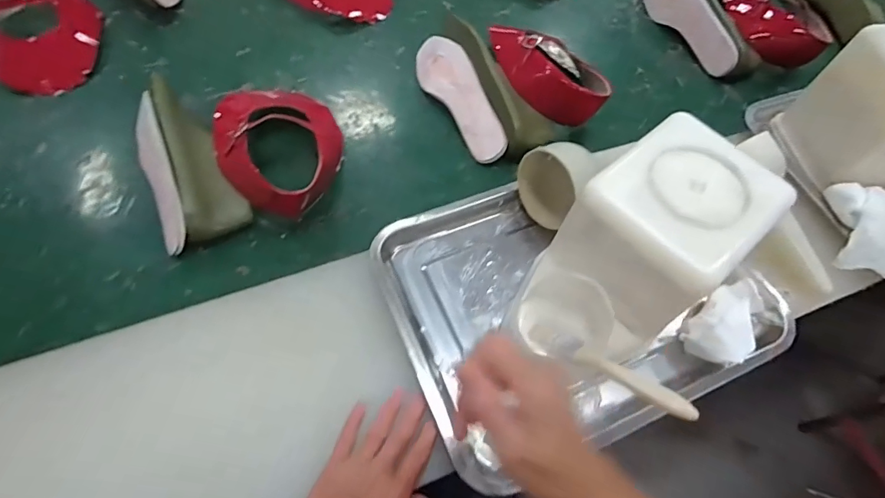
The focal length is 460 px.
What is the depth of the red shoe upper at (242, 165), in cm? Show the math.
Opposite edges: (214, 149), (344, 149)
Real size ≈ 16.7 cm
Size in the image = 344 - 214 = 130 px
Distance from the camera = focal length × real size / size in the image = 460 × 16.7 / 130 = 59.1 cm
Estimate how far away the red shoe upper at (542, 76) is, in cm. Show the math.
Opposite edges: (489, 26), (594, 114)
Real size ≈ 19.8 cm
Size in the image = √((594 - 489)² + (114 - 26)²) = 137 px
Distance from the camera = focal length × real size / size in the image = 460 × 19.8 / 137 = 66.5 cm
